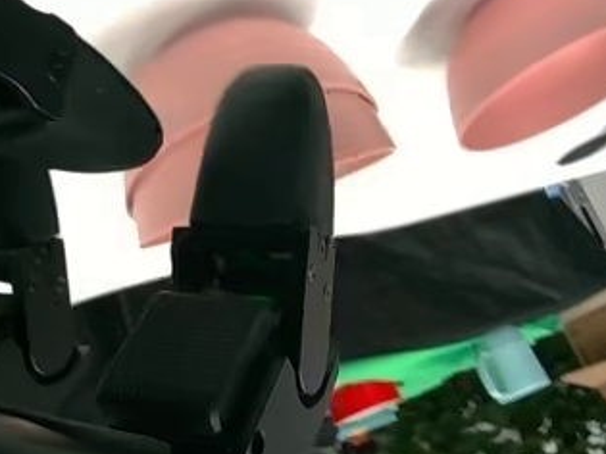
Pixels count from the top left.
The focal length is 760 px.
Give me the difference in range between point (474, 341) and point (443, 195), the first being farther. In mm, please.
268
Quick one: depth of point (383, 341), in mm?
925
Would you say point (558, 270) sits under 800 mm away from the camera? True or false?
false
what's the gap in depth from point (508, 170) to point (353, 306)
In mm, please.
161
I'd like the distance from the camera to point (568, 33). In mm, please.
359
